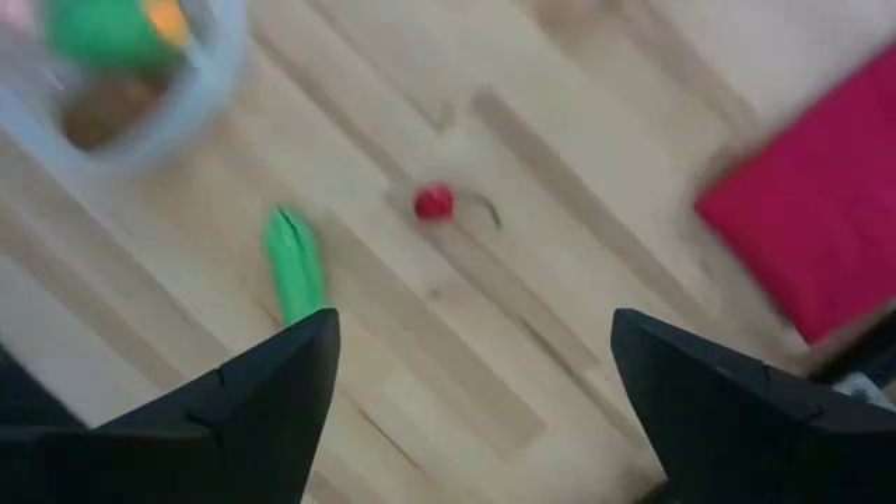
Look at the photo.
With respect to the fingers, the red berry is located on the left.
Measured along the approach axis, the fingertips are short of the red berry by 18.6 cm.
